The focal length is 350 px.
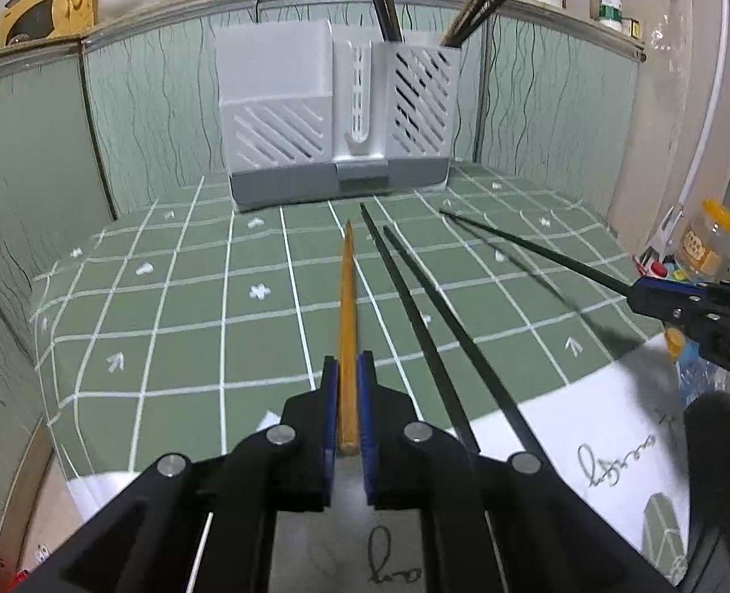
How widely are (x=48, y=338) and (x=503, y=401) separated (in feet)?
1.027

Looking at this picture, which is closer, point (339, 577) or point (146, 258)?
point (339, 577)

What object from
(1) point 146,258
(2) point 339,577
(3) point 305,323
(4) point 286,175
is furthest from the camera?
(4) point 286,175

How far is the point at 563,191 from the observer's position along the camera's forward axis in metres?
0.727

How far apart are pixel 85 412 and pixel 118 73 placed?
0.770 m

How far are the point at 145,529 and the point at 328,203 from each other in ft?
1.063

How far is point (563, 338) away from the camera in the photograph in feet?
0.684

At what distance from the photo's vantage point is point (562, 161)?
678mm

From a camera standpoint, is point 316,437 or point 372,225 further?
point 372,225

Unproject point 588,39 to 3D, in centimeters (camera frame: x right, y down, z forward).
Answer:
(50.5, -55.1, 48.4)

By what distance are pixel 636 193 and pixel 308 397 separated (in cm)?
94.0

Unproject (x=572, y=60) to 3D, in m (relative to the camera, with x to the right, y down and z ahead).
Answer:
(0.460, -0.498, 0.523)

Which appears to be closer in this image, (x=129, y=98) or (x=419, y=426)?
(x=419, y=426)

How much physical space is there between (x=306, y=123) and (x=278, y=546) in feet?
1.037

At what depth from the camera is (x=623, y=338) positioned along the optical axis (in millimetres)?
207

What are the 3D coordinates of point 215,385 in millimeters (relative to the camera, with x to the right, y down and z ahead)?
(-80, 49, 171)

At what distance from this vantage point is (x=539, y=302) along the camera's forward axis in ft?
0.771

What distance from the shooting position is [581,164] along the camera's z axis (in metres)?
0.682

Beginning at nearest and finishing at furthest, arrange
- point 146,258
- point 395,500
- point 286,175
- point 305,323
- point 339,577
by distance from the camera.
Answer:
point 395,500 → point 339,577 → point 305,323 → point 146,258 → point 286,175

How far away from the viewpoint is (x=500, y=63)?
544 millimetres

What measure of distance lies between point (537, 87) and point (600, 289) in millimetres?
561

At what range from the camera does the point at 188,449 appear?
0.461 feet

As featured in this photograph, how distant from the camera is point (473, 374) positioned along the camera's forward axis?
185 millimetres
